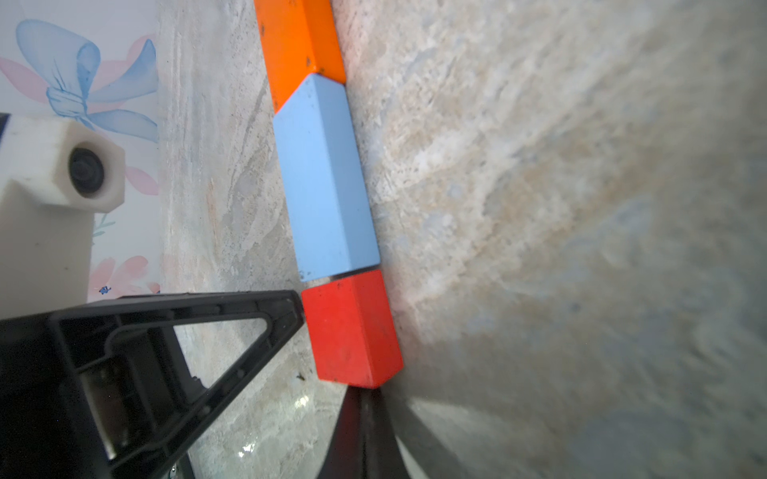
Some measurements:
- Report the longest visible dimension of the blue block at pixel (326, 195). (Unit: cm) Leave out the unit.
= 6.0
